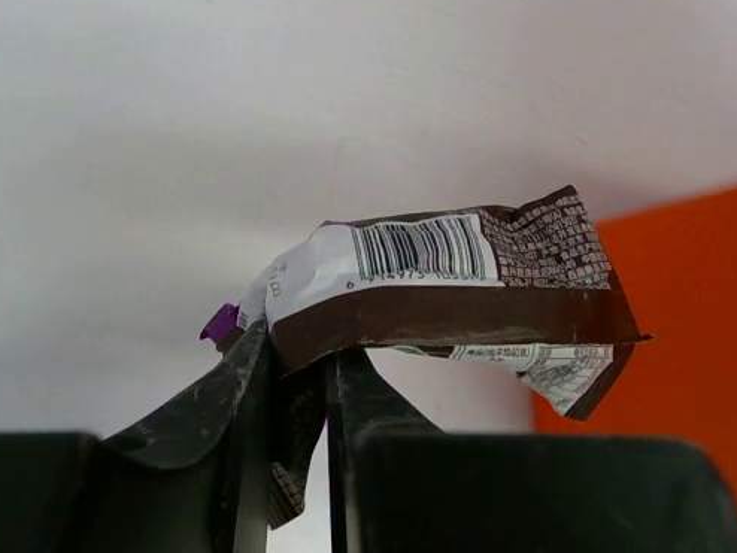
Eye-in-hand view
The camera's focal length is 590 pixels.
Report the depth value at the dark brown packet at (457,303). Approx. 123 mm
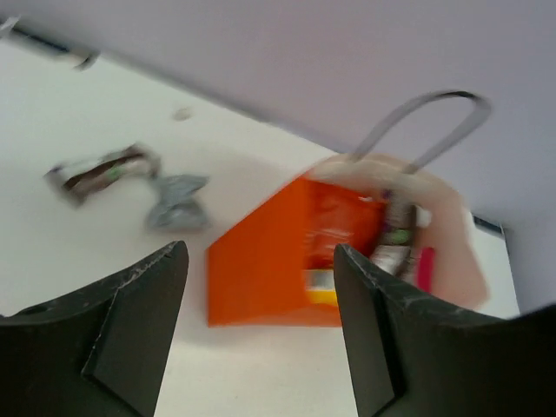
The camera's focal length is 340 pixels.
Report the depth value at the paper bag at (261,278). Approx. 332 mm
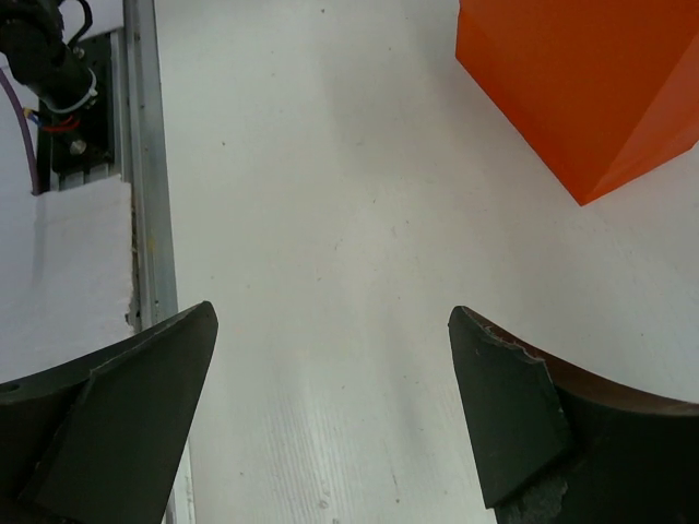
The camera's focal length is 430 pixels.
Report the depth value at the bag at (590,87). Approx. 287 mm
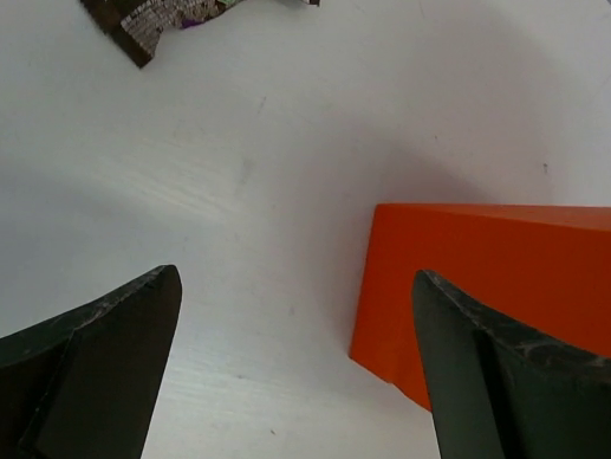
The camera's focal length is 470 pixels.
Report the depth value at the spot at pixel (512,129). Approx. 373 mm
